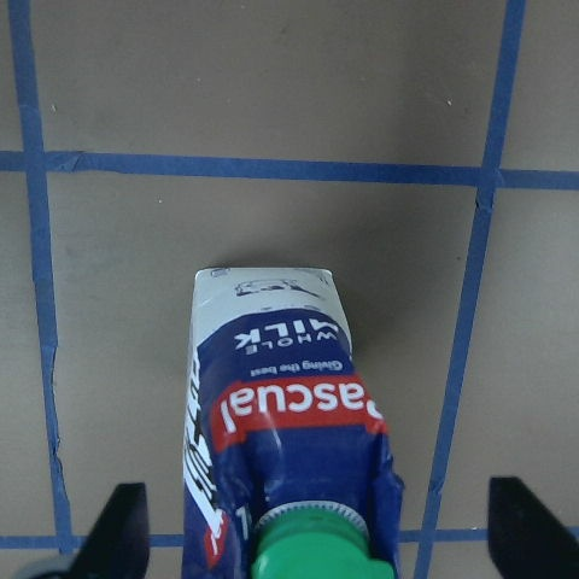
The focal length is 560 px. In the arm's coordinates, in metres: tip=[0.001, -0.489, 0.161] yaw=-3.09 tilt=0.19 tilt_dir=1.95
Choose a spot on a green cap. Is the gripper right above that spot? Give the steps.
Green cap: at (306, 543)
Spot straight below the gripper: (315, 495)
Gap right in the picture ≈ -0.006 m
Gap up in the picture ≈ 0.004 m
Picture right, in the arm's axes = (cos(yaw), sin(yaw)) = (cos(-3.09), sin(-3.09)) = (-0.999, -0.052)
Picture up, in the arm's axes = (-sin(yaw), cos(yaw)) = (0.052, -0.999)
Move = gap right × picture right + gap up × picture up = -0.006 × (-0.999, -0.052) + 0.004 × (0.052, -0.999) = (0.006, -0.004) m
Target = tip + move = (0.001, -0.489) + (0.006, -0.004) = (0.007, -0.493) m
Distance to move = √(0.006² + (-0.004)²) = 0.007 m
Lined up (within 0.02 m)? 0.007 < 0.02, so yes
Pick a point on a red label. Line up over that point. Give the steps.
Red label: at (309, 401)
Spot straight below the gripper: (315, 495)
Gap right in the picture ≈ -0.002 m
Gap up in the picture ≈ 0.029 m
Picture right, in the arm's axes = (cos(yaw), sin(yaw)) = (cos(-3.09), sin(-3.09)) = (-0.999, -0.052)
Picture up, in the arm's axes = (-sin(yaw), cos(yaw)) = (0.052, -0.999)
Move = gap right × picture right + gap up × picture up = -0.002 × (-0.999, -0.052) + 0.029 × (0.052, -0.999) = (0.004, -0.029) m
Target = tip + move = (0.001, -0.489) + (0.004, -0.029) = (0.005, -0.518) m
Distance to move = √(0.004² + (-0.029)²) = 0.029 m
Lined up before the move (within 0.02 m)? 0.029 ≥ 0.02, so no
